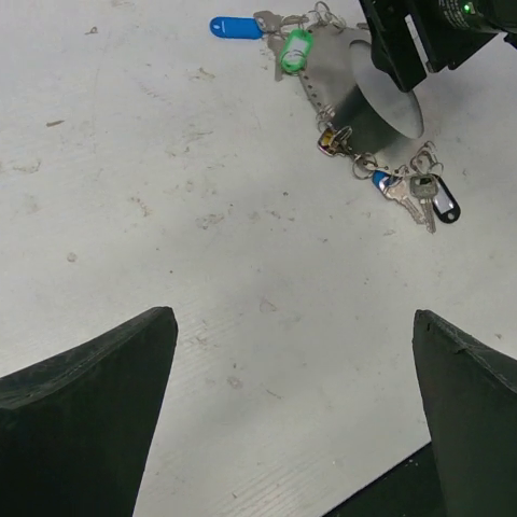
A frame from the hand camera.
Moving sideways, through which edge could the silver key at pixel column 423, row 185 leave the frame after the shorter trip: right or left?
right
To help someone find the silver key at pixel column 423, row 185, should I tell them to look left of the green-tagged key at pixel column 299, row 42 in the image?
no
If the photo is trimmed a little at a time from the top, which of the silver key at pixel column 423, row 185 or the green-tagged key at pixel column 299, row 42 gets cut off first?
the green-tagged key
